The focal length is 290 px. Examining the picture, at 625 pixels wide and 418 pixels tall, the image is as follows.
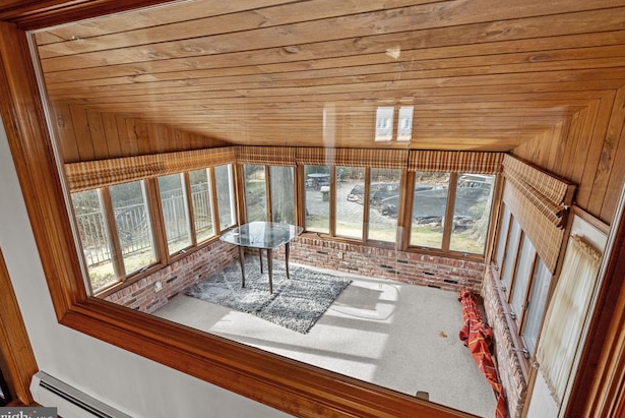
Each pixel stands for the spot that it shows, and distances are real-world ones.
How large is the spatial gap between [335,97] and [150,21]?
1.07 m

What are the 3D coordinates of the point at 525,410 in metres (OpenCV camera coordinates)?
(0.76, 0.72, 1.03)

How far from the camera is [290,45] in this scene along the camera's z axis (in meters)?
1.34

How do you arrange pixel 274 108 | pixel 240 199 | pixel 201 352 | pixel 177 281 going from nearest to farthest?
1. pixel 201 352
2. pixel 274 108
3. pixel 177 281
4. pixel 240 199

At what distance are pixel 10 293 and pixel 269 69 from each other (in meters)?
1.54

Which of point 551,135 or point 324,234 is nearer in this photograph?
point 551,135

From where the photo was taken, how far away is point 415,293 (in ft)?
10.5

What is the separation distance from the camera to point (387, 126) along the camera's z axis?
2.55m

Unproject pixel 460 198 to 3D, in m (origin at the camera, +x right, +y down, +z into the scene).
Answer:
(1.64, -0.11, 3.24)

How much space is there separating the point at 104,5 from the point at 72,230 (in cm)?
81

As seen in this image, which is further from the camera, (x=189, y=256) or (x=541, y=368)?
(x=189, y=256)

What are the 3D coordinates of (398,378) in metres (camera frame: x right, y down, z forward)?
(0.40, 0.79, 1.34)

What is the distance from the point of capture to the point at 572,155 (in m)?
1.52

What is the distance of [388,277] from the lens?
10.6 feet

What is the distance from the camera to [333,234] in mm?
3542

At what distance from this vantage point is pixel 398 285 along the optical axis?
310cm

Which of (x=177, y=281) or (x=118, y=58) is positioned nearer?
(x=118, y=58)

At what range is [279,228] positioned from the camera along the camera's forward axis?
3.63 meters

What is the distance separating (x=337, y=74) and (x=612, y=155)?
1.16 meters

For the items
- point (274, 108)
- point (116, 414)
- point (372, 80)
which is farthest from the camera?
point (274, 108)

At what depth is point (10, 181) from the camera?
997 mm

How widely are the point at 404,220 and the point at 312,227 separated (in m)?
1.11

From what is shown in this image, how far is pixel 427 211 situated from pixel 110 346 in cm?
329
